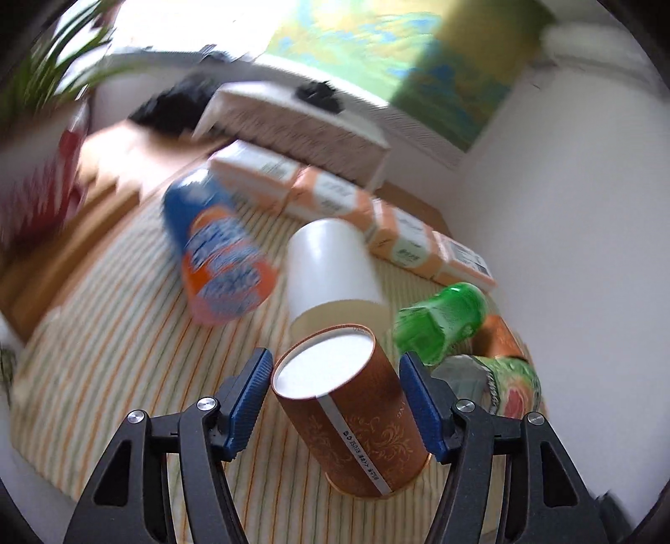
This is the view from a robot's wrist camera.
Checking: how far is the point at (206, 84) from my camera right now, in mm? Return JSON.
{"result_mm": 977}
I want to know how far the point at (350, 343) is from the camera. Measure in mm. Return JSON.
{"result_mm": 120}
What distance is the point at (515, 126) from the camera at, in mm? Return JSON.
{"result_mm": 1076}
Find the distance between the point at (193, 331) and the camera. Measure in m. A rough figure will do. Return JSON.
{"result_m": 0.19}
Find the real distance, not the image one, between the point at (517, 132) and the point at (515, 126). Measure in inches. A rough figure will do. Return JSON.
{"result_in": 3}
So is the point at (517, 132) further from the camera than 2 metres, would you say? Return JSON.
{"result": false}
